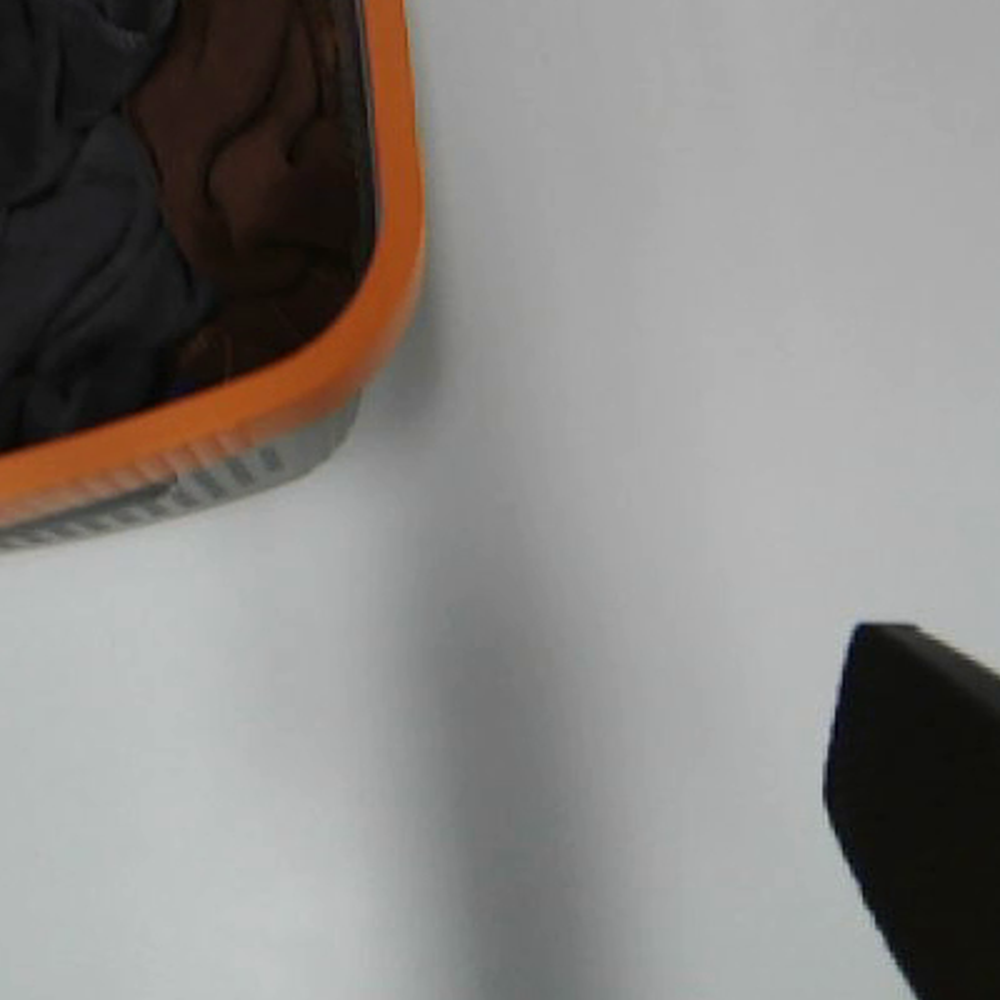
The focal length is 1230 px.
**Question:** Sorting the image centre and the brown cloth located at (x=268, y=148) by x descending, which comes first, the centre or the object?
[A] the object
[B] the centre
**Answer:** [B]

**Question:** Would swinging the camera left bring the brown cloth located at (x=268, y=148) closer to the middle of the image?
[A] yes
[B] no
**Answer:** [A]

